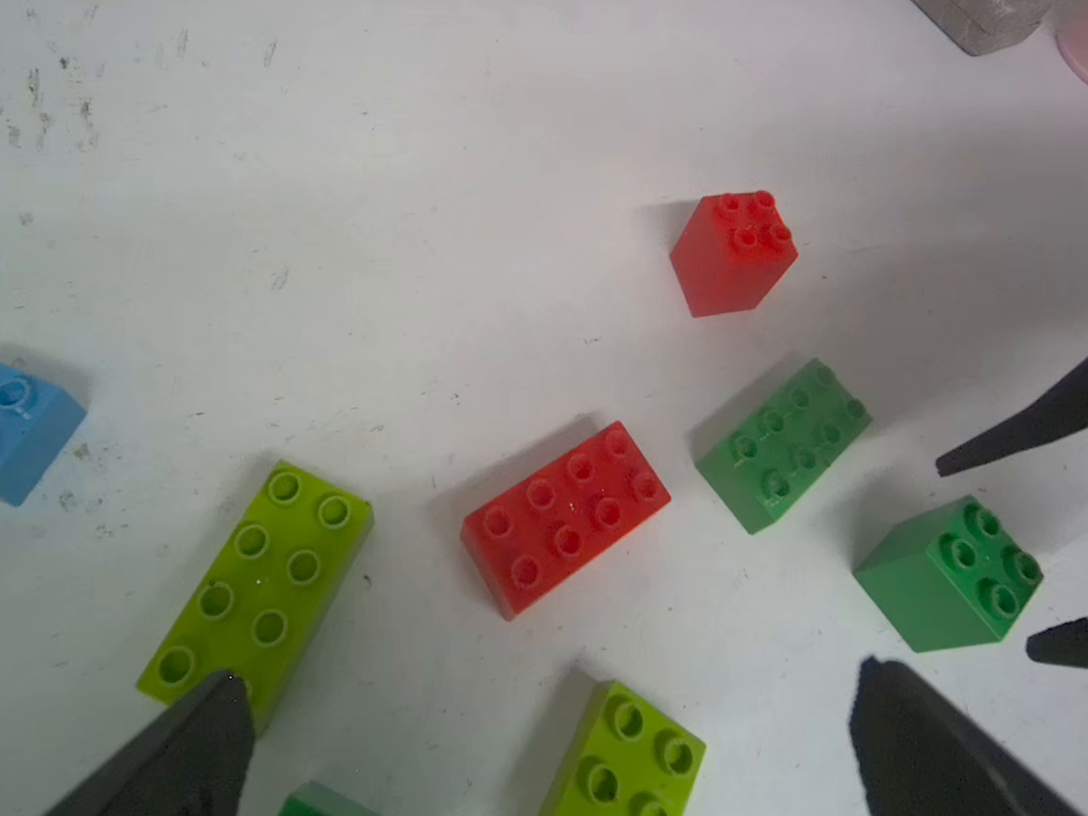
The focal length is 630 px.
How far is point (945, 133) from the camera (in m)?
0.373
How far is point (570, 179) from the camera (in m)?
0.293
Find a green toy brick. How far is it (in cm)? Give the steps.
Pixel: (950, 579)
Edge pixels: (897, 629), (1005, 530)
Span in the image = √((1005 − 897)² + (629 − 530)²) = 147 px
Actual span ≈ 4.8 cm
Distance = focal length × actual span ÷ span in the image = 630 × 4.8 ÷ 147 = 20.6 cm
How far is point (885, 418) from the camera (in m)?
0.268
